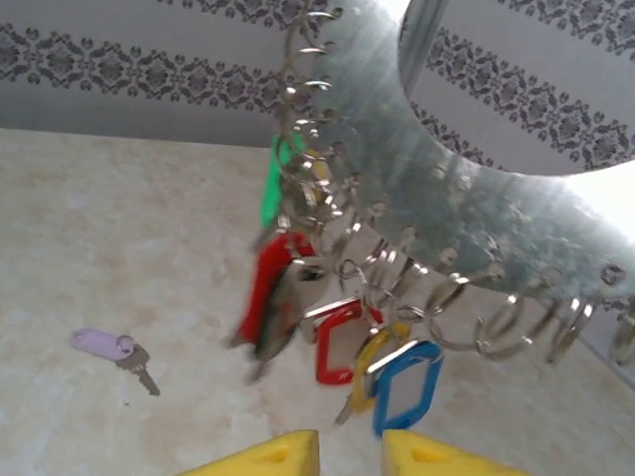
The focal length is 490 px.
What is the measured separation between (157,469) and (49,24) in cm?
56.8

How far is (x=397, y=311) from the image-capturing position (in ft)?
0.376

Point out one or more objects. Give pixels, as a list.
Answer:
- yellow-headed key [372,355]
- green-headed key [274,182]
- blue-headed key [406,386]
- keys [337,338]

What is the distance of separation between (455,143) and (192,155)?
1.400 ft

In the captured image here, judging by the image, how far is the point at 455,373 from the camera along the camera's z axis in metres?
0.482

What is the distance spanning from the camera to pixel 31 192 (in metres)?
0.536

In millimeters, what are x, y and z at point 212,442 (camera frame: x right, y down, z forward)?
(-75, 146, 348)

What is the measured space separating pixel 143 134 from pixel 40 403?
513 millimetres

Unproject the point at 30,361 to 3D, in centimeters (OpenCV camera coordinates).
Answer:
(-20.8, 9.0, 36.5)

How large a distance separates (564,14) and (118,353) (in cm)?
68.7

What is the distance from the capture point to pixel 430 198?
4.64 inches

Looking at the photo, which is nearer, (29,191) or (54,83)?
(29,191)

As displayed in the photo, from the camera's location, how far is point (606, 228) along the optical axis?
96mm

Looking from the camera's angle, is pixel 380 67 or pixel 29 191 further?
pixel 29 191

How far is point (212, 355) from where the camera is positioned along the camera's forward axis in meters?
0.416

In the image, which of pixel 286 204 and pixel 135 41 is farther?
pixel 135 41

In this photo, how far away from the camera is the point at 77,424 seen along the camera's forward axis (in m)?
0.333

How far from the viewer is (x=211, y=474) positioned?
0.071 metres
